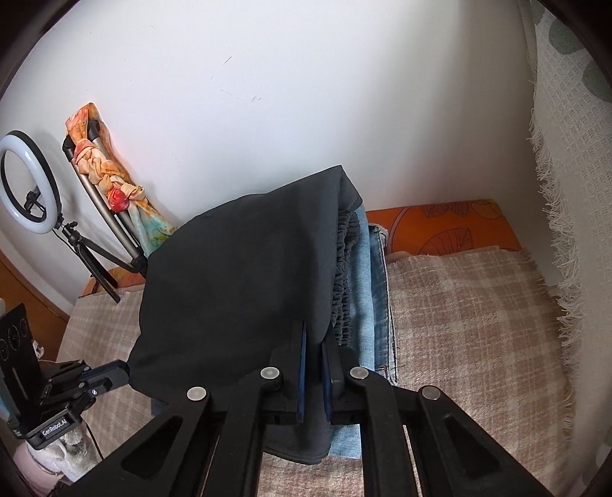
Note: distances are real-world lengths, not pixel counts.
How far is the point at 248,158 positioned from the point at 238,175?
27 millimetres

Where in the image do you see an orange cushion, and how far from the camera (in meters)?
(446, 229), 0.264 meters

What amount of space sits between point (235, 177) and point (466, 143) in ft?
0.93

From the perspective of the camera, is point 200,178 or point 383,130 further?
point 200,178

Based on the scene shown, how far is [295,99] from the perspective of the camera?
0.618 ft

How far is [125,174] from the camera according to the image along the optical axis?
0.24m

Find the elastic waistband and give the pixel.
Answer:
(344, 267)

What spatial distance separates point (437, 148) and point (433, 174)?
1.57 inches

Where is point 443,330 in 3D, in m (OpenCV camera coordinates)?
(0.122, 0.059, 0.183)

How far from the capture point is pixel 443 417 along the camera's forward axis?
51 mm

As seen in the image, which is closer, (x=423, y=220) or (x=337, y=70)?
(x=337, y=70)

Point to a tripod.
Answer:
(27, 187)

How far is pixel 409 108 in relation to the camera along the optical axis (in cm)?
18.6

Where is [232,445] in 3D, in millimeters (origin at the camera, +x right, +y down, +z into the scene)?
(-19, 46, 45)

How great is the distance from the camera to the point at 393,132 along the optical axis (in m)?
0.22

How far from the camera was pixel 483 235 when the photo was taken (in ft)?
0.78

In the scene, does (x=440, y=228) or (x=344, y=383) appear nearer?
(x=344, y=383)

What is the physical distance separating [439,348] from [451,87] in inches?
9.66

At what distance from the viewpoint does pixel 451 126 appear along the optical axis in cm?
19.1

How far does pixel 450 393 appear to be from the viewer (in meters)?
0.15
